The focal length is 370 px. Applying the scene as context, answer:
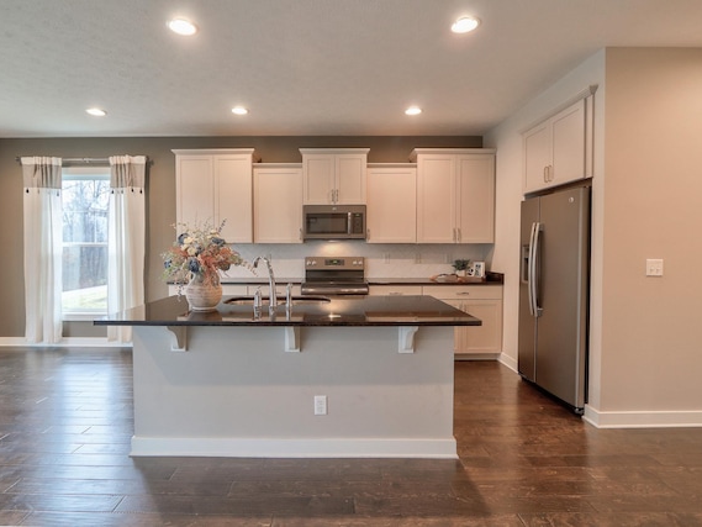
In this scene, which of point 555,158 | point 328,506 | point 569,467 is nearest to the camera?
point 328,506

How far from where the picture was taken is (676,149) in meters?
2.73

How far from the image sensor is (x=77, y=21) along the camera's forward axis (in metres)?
2.29

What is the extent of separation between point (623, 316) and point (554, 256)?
654mm

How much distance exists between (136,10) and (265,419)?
2596 millimetres

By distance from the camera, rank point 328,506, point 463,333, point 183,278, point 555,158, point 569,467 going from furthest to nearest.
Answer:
point 463,333, point 555,158, point 183,278, point 569,467, point 328,506

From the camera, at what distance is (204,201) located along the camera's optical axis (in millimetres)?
4487

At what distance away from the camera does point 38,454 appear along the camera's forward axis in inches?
89.6

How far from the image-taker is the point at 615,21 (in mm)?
2379

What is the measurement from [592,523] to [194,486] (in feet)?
6.52

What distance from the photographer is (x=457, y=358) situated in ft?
14.7

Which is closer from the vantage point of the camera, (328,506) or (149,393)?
(328,506)

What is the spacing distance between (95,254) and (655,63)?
6.11m

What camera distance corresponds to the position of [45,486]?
1.97 meters

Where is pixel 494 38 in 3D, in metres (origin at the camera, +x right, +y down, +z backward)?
(0.97, -1.53, -2.56)

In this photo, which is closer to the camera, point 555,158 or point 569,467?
point 569,467

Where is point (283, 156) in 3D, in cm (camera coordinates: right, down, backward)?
(-89, -139, -479)

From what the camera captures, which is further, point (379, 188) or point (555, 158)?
point (379, 188)

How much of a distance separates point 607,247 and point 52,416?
14.3 ft

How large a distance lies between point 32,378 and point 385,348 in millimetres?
3648

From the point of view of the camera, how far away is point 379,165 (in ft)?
15.0

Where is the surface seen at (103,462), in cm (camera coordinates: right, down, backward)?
(-150, 120, -221)

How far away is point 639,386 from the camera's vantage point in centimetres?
278
